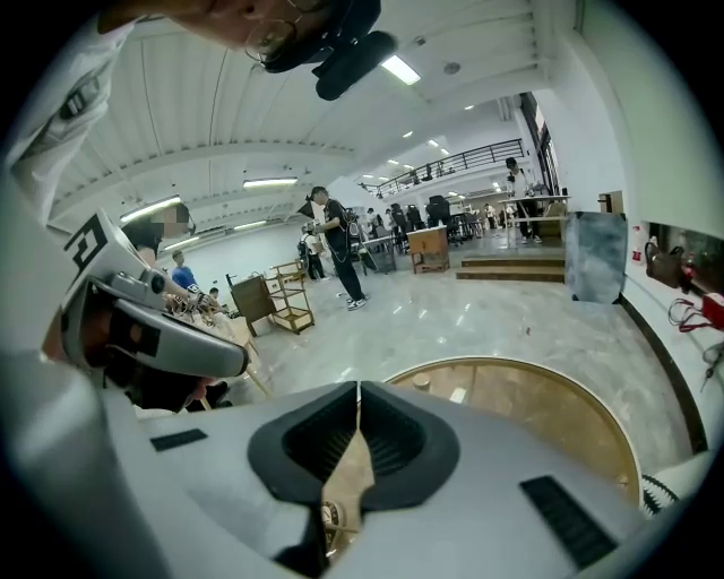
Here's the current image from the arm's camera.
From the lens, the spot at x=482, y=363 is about 38 centimeters away.
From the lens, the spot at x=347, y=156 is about 304 centimeters away.
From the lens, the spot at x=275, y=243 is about 480 centimeters away.
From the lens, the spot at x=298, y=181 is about 372 centimeters away.
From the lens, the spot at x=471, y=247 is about 295 centimeters away.
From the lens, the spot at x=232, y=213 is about 405 centimeters away.
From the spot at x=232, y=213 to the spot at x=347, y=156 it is 370 centimeters.
